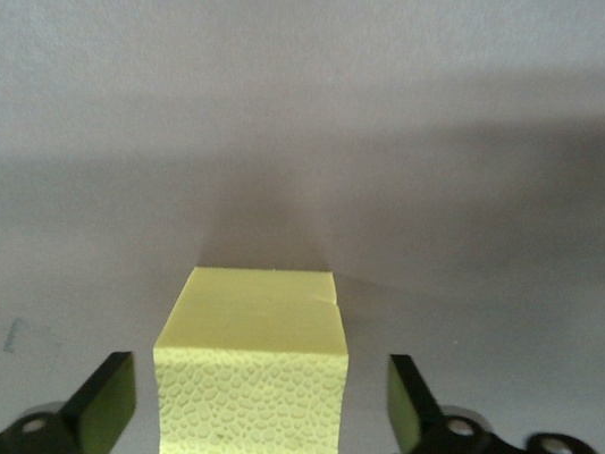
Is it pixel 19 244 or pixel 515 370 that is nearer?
pixel 19 244

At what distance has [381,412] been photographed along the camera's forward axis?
21.4cm

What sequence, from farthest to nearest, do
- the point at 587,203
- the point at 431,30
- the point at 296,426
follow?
the point at 587,203 → the point at 431,30 → the point at 296,426

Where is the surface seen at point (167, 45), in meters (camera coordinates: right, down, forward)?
(-0.051, -0.068, 0.162)

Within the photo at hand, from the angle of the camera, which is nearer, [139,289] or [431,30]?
[431,30]

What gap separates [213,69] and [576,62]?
0.137m

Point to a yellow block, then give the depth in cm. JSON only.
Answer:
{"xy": [253, 381], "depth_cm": 13.4}

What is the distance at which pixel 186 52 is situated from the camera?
6.41 inches

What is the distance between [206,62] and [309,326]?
0.104 m

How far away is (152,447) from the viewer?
0.717 feet

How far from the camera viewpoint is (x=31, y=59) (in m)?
0.162

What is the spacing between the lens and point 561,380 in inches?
8.27

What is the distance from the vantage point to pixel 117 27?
0.524ft

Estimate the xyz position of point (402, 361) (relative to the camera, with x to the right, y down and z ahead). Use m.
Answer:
(0.032, 0.043, 0.145)

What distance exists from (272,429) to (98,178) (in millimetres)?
118

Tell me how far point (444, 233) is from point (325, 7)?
102 mm

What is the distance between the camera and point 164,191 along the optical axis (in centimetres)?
17.9

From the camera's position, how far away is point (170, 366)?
0.435 feet
